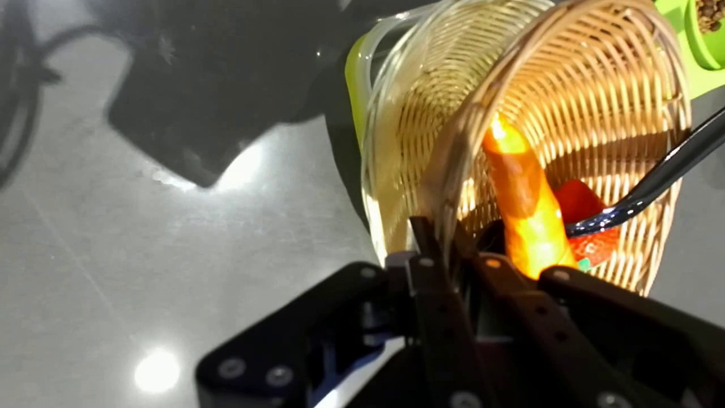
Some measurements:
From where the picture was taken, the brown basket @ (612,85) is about 19.5cm away.
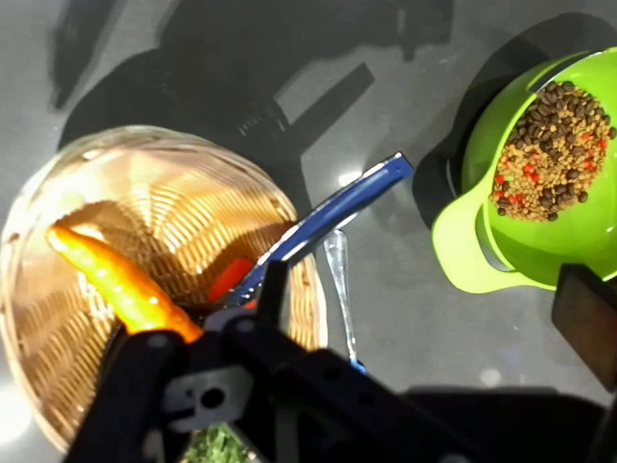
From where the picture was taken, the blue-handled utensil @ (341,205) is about 25.7cm away.
